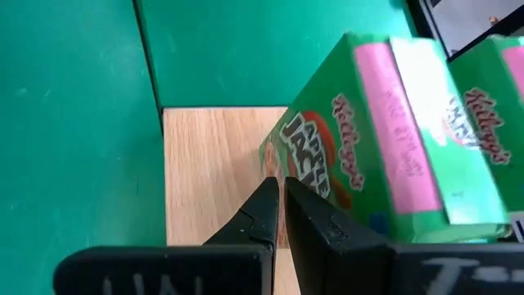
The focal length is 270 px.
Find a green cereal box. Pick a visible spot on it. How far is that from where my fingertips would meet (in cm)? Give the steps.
Where the fingertips would meet: at (286, 193), depth ≈ 10.9 cm
Green cereal box: at (372, 138), depth ≈ 8.0 cm
Forward = object depth - fingertip depth = 8.0 - 10.9 = -2.9 cm
Right of the fingertips ≈ 2.3 cm
Down from the fingertips ≈ -2.1 cm
Total distance = sqrt(forward^2 + right^2 + down^2) = sqrt((-2.9)^2 + 2.3^2 + (-2.1)^2) = 4.3 cm
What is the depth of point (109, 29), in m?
0.249
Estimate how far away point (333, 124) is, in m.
0.100
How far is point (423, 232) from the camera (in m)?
0.068
